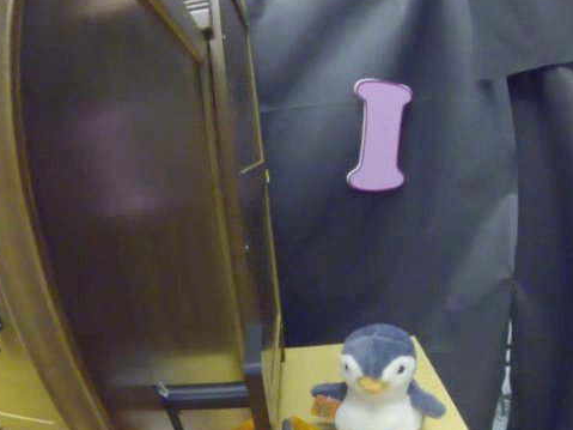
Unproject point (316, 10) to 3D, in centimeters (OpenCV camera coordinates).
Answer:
(7.7, -57.9, 81.3)

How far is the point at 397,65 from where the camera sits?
845 mm

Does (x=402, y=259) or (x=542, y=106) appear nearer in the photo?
(x=542, y=106)

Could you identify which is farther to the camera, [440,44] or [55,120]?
[440,44]

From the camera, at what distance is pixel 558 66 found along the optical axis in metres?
0.546

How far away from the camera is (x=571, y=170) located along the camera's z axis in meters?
0.587

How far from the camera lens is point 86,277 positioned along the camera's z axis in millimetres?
100

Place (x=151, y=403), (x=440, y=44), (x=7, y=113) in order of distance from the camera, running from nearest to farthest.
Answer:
(x=7, y=113) → (x=151, y=403) → (x=440, y=44)

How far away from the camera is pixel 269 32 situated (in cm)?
82.0

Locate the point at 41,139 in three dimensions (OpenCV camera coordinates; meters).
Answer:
(-0.062, -0.025, 0.081)

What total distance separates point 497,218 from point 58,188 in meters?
0.985

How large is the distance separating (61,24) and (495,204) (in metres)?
0.987

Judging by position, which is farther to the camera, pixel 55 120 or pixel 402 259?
pixel 402 259

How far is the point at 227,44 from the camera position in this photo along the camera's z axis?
34.6 cm

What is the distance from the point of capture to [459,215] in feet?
2.909

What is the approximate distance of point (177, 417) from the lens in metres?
0.127

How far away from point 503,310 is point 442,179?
43.8 centimetres

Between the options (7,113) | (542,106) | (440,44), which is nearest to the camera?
(7,113)

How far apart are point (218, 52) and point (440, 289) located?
0.846 meters

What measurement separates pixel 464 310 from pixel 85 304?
1.005m

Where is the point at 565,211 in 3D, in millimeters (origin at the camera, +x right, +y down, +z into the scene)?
(567, -36, 627)

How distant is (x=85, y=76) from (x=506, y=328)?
43.85 inches

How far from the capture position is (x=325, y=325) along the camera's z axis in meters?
0.940
